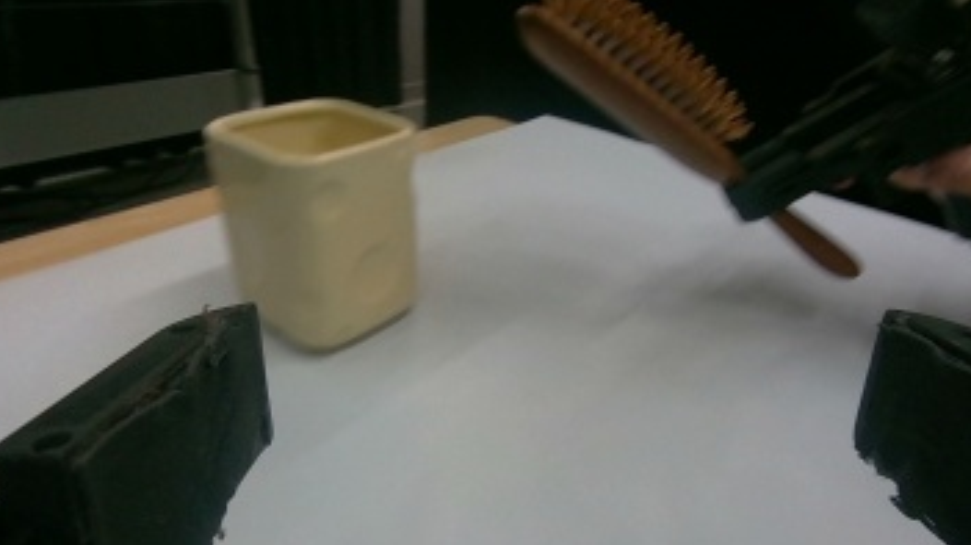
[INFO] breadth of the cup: 4 in
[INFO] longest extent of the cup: 6 in
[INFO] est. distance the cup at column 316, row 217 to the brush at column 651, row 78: 7 in
